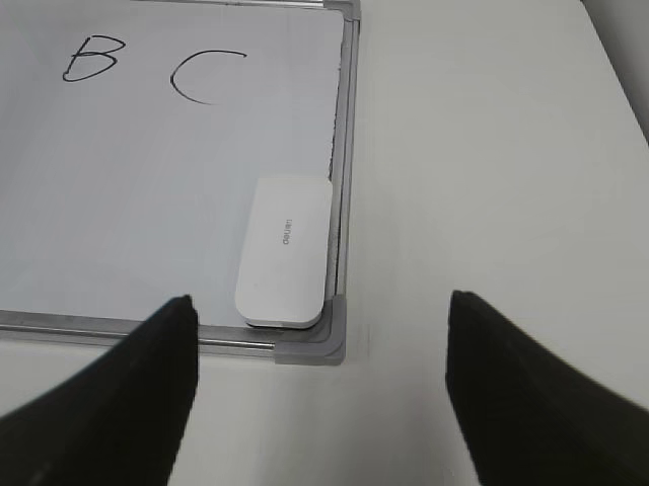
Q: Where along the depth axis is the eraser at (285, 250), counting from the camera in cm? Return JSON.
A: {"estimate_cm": 37.8}
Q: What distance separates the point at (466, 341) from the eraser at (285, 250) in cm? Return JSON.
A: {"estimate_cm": 27.8}
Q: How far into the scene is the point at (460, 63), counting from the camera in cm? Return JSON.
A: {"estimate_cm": 55.1}
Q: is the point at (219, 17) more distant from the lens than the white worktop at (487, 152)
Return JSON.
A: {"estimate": true}
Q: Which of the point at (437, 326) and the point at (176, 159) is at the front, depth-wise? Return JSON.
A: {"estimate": "point at (437, 326)"}
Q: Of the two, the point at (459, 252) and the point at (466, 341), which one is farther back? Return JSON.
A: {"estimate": "point at (459, 252)"}
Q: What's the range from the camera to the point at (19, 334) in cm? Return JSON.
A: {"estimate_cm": 35.6}
